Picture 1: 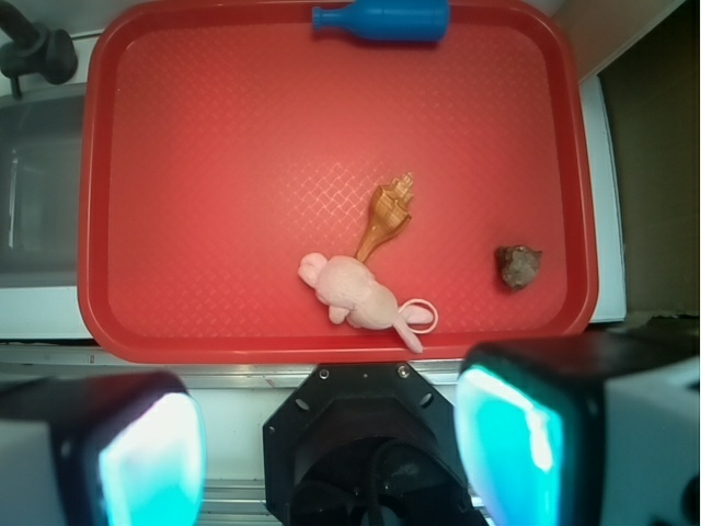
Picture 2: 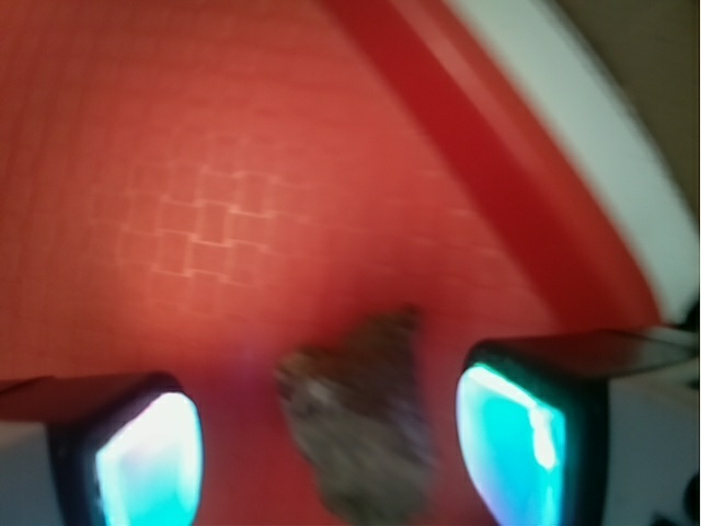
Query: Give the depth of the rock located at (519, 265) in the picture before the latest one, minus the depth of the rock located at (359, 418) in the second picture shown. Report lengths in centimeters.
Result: 20.5
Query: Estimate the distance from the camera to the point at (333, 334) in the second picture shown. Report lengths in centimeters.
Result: 8.5
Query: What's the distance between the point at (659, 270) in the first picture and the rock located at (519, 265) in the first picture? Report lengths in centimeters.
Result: 12.4
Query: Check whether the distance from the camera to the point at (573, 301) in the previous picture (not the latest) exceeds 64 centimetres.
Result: no
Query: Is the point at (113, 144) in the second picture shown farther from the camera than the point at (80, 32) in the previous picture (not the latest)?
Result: no
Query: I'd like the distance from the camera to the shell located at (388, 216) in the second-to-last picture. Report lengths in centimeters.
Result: 26.2
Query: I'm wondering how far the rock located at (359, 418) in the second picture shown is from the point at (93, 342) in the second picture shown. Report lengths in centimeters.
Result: 6.5
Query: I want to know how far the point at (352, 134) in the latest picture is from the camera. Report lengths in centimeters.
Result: 8.6
